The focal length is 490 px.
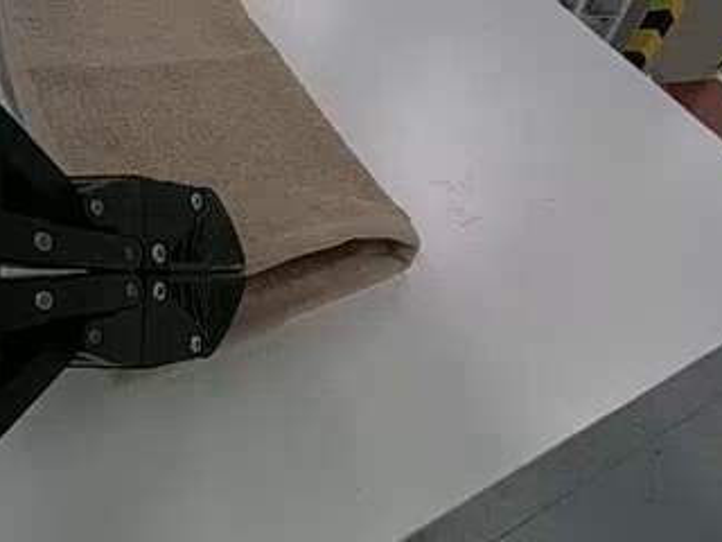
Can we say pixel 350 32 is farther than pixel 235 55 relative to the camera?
Yes

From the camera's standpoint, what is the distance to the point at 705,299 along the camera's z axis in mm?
300

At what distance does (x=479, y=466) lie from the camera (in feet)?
0.699

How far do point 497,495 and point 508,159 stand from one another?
2.840ft

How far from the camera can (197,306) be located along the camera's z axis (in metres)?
0.173

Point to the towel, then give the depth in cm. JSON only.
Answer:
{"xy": [195, 125], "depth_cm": 29.7}

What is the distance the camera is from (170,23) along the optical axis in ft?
1.189

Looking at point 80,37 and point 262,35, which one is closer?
point 80,37

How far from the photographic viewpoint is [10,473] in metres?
0.187

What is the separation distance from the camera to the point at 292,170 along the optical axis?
0.286 meters

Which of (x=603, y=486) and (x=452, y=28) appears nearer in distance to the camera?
(x=452, y=28)

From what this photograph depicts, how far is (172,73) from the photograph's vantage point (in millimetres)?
325

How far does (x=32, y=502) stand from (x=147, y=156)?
0.171 m

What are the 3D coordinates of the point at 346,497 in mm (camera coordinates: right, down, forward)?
(-5, 91, 197)

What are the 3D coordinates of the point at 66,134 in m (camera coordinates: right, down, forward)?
(-0.158, -0.074, 0.280)

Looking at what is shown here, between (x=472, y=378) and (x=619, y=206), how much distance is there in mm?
197

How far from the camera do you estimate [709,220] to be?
352 mm

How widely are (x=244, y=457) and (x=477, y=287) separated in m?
0.149
